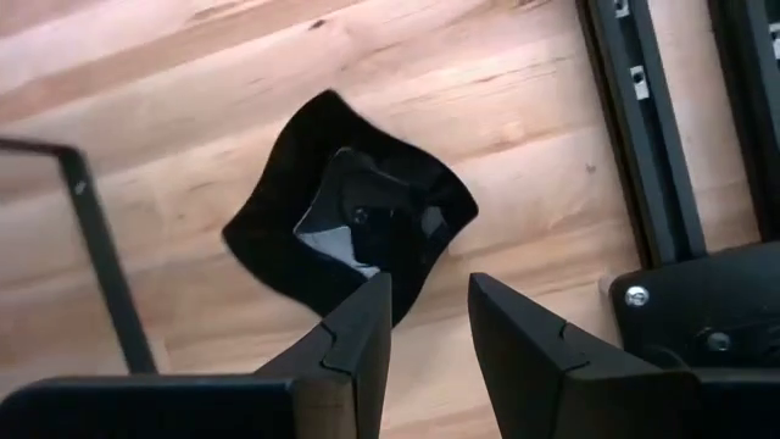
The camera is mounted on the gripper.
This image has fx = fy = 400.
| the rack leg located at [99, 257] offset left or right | 18 cm to the left |
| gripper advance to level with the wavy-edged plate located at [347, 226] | 10 cm |
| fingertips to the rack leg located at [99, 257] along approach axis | 11 cm |
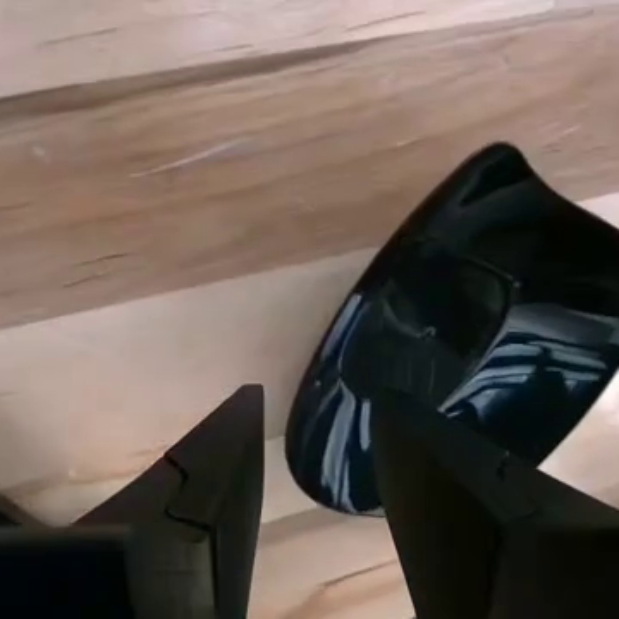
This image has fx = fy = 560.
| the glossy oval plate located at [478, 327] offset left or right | 4 cm to the right |
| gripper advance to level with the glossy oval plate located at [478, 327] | 3 cm |
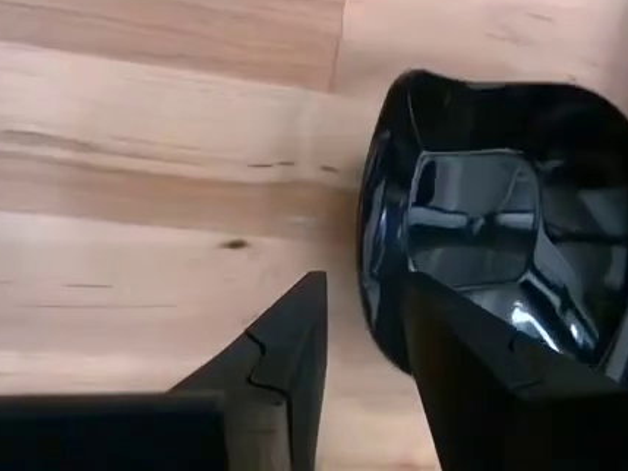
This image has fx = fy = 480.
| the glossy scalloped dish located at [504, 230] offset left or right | 4 cm to the right |
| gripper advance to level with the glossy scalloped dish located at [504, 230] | 3 cm |
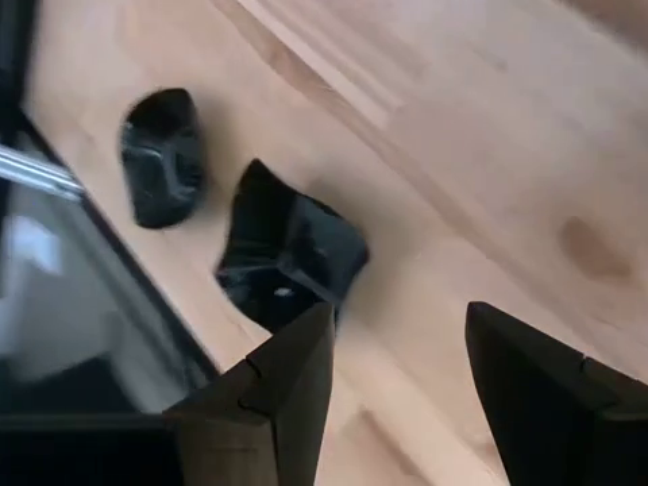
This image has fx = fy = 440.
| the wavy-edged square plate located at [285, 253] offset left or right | 5 cm to the left |
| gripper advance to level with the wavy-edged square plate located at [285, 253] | 12 cm |
